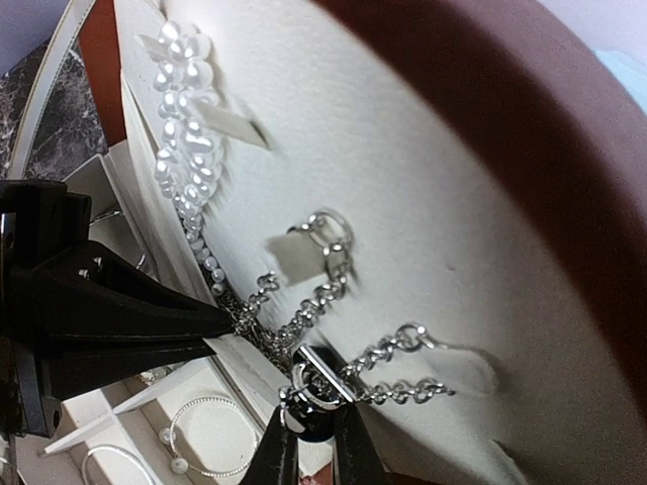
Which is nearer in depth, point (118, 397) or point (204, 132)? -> Between point (118, 397) and point (204, 132), the lens is nearest to point (204, 132).
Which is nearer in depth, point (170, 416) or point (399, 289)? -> Between point (170, 416) and point (399, 289), the lens is nearest to point (399, 289).
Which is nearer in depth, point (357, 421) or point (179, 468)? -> Between point (357, 421) and point (179, 468), the lens is nearest to point (357, 421).
